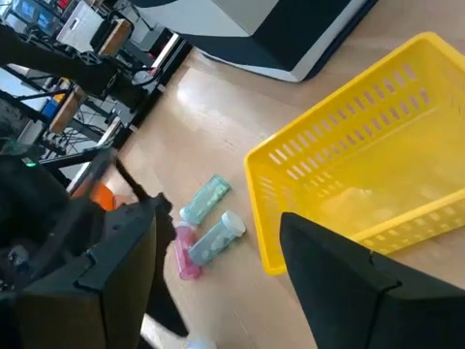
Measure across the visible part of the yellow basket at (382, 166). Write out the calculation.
Real size ≈ 11.5 cm
Edges: (348, 83), (407, 245)
Size in pixels = √((407 - 348)² + (245 - 83)²) = 172 px
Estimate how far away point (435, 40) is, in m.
0.188
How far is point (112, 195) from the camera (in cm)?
60.7
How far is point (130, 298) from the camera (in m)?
0.076
